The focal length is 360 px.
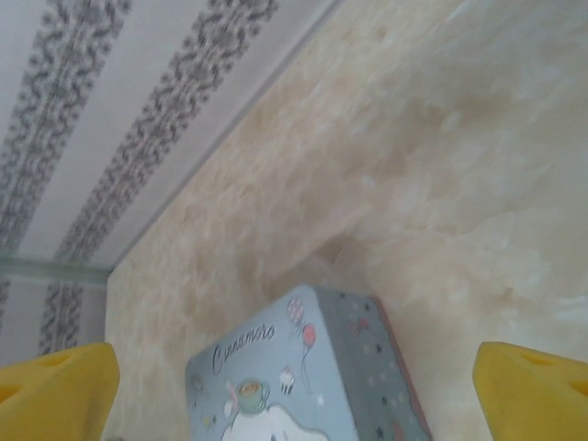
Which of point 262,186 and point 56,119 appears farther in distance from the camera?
point 56,119

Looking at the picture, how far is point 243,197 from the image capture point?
0.457 m

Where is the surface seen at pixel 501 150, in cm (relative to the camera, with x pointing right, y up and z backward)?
(13.6, 4.9, -23.6)

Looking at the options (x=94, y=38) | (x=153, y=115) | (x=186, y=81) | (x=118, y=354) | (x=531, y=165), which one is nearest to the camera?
(x=531, y=165)

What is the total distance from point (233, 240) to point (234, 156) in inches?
4.73

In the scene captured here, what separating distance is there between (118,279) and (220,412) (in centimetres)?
56.3

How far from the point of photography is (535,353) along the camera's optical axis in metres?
0.083

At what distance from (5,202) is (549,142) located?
75.2 centimetres

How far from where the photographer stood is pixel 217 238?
481mm

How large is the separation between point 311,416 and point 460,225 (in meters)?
0.156

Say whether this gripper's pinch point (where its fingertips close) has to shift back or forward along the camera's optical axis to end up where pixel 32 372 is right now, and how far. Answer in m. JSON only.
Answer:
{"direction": "back", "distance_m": 0.019}

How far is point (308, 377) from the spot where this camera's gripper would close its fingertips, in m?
0.135

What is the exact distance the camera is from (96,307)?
804 millimetres

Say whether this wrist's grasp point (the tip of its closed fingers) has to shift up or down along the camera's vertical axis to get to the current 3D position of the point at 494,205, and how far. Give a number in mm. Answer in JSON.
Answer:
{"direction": "up", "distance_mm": 48}

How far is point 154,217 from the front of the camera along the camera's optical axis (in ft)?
2.271

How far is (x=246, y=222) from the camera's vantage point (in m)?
0.438

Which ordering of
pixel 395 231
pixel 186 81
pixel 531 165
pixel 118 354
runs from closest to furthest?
pixel 531 165
pixel 395 231
pixel 186 81
pixel 118 354

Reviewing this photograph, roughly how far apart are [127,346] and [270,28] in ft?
1.842

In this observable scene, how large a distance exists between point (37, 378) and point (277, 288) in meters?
0.302

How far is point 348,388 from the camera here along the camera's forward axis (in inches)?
7.83

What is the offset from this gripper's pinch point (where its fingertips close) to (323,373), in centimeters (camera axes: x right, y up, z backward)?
(1.6, -5.1, -11.5)

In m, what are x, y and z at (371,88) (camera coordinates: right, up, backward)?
(0.072, 0.126, -0.333)

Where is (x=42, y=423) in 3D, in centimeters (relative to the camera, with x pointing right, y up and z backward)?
(-4.8, -3.8, -6.9)

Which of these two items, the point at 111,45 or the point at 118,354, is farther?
the point at 118,354

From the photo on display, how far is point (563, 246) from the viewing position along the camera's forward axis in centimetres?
20.0

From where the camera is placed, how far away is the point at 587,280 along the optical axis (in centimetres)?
18.9

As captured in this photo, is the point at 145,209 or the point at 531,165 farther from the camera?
the point at 145,209
